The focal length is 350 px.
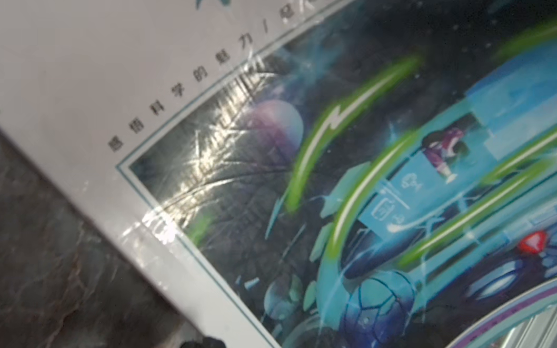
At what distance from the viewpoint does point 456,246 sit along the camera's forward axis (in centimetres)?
15.9

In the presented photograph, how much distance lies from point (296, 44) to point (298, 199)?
1.70 inches

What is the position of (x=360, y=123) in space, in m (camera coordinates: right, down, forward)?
(0.022, -0.014, 0.109)

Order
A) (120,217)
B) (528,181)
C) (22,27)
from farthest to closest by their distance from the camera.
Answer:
(528,181) → (120,217) → (22,27)

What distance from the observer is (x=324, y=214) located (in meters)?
0.119

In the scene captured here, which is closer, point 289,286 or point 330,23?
point 330,23

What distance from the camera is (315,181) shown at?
112mm

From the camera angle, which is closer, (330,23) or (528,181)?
(330,23)

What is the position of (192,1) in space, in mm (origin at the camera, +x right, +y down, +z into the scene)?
(-19, -36, 74)

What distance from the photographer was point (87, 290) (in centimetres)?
8.6

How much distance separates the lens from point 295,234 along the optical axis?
11.7 centimetres

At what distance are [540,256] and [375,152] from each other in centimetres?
11.0

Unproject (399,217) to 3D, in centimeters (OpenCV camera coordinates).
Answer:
(4.0, 1.3, 13.5)

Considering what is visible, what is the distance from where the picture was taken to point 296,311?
0.129 metres

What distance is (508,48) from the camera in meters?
0.111

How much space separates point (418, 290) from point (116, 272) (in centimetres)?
12.3

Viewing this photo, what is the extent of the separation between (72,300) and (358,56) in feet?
0.316

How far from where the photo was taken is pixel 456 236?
0.156 metres

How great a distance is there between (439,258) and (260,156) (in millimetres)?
96

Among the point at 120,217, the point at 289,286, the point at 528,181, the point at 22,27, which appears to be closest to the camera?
the point at 22,27

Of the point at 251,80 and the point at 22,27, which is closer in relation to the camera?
the point at 22,27

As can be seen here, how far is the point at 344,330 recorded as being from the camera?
5.75 inches

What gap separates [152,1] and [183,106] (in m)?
0.023
